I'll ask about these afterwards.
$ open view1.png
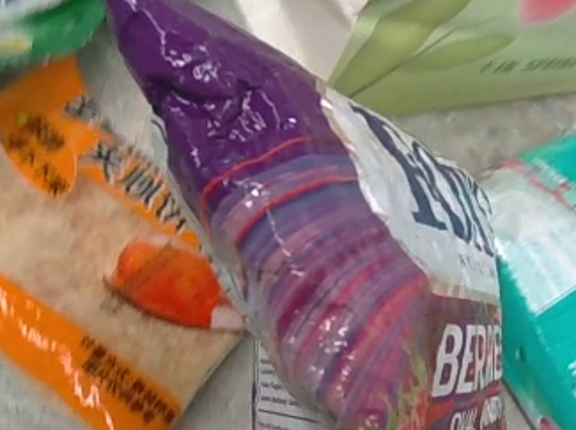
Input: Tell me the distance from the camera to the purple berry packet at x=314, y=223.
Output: 7.3 centimeters
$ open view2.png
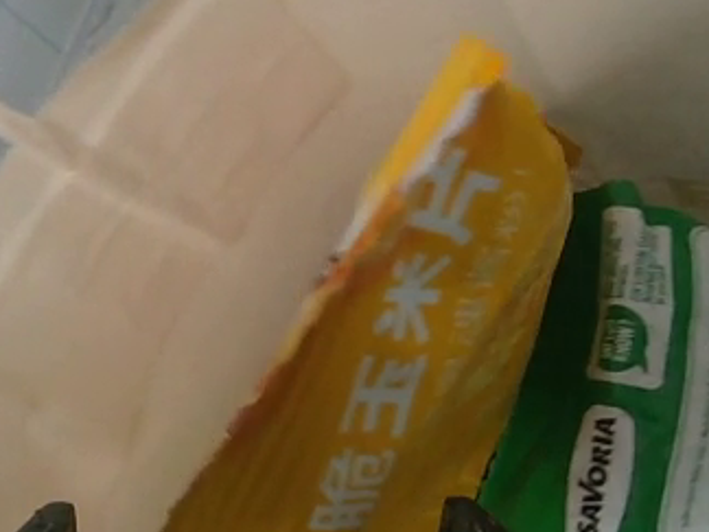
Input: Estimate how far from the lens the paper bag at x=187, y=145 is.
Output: 13.9 centimeters
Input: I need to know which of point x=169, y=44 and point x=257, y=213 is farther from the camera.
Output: point x=257, y=213
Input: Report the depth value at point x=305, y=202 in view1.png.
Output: 7.3 centimeters
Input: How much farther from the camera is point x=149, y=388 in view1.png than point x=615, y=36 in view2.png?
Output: 2.4 centimeters
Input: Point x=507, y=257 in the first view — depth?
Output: 23.0 centimeters
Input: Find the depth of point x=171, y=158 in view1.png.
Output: 7.4 centimeters
